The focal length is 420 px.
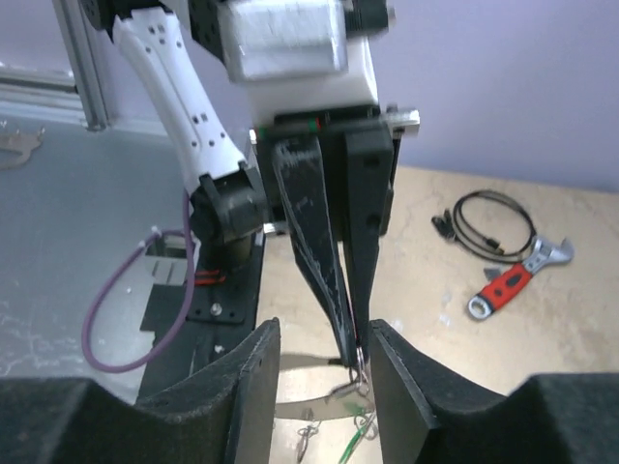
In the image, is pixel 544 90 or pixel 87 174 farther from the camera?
pixel 544 90

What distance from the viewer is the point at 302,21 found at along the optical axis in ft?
0.459

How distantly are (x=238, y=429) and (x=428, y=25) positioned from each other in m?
0.671

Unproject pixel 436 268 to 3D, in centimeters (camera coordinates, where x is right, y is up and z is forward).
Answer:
(18.9, -5.4, 61.4)

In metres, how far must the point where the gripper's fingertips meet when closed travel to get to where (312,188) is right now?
0.066

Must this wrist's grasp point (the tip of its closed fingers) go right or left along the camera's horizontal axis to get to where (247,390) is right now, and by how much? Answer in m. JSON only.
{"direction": "left", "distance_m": 0.018}

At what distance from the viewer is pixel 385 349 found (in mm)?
105

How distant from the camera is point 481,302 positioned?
1.868ft

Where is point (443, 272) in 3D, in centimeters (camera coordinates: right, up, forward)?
(19.9, -5.9, 61.2)

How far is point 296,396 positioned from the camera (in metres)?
0.462

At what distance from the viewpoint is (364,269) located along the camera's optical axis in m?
0.213

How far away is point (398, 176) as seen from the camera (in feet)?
2.466

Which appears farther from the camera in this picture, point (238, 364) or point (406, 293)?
point (406, 293)

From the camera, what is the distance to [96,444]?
3.7cm

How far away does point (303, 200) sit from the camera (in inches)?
7.72

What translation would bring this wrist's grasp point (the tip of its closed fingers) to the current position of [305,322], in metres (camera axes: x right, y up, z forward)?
(-0.011, -0.085, 0.379)

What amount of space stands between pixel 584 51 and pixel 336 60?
2.263ft

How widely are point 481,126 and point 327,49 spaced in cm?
67.9

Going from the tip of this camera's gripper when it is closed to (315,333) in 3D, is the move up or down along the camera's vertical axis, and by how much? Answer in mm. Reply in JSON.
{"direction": "down", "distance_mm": 97}

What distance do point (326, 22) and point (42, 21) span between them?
2.757ft

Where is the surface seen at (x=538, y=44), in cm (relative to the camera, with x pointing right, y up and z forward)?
(35.7, 29.2, 63.5)

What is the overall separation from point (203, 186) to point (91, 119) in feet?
1.272

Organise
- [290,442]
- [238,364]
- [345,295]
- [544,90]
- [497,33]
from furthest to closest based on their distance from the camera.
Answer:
[544,90] → [497,33] → [290,442] → [345,295] → [238,364]

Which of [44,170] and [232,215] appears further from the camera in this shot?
[44,170]

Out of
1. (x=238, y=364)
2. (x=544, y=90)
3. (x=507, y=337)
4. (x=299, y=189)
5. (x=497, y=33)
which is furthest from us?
(x=544, y=90)

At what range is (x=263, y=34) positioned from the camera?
0.141 meters

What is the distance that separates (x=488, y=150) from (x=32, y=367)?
2.510ft
